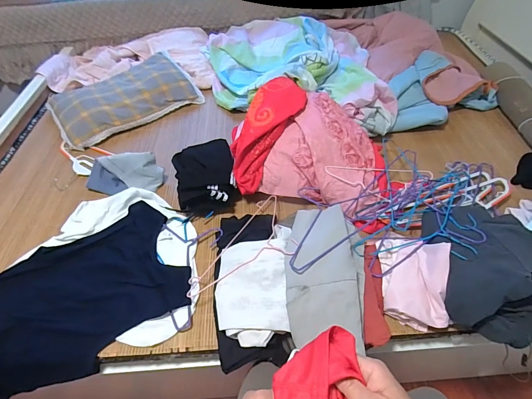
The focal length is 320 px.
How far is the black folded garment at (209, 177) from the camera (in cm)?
94.2
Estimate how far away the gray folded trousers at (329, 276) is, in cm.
69.1
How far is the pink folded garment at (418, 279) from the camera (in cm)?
72.4
